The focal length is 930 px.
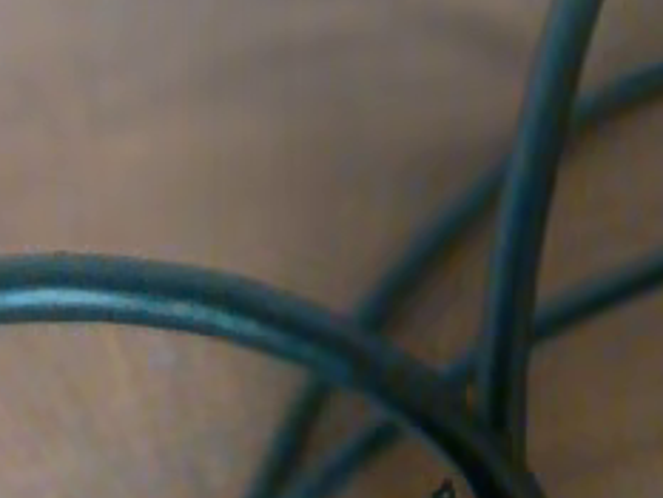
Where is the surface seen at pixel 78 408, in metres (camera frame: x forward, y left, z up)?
(0.144, 0.036, -0.024)

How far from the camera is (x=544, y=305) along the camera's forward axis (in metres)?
0.138

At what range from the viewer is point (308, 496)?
137mm

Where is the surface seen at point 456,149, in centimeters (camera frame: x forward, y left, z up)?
(14.5, -2.0, 1.6)

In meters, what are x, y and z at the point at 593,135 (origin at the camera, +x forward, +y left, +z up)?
(0.143, -0.042, 0.018)

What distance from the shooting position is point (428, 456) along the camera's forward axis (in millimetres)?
136

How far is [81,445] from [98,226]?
0.033m

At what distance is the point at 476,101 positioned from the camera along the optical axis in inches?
5.77

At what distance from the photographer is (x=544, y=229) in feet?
0.457

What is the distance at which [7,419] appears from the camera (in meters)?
0.145

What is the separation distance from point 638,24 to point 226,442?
0.303ft

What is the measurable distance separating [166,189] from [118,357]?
0.087ft

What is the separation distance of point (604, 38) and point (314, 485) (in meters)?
0.084

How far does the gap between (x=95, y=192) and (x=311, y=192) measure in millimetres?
33

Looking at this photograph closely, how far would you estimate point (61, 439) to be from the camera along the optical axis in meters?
0.143

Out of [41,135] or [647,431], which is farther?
[41,135]

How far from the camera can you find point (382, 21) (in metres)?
0.151

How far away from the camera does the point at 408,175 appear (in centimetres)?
14.5
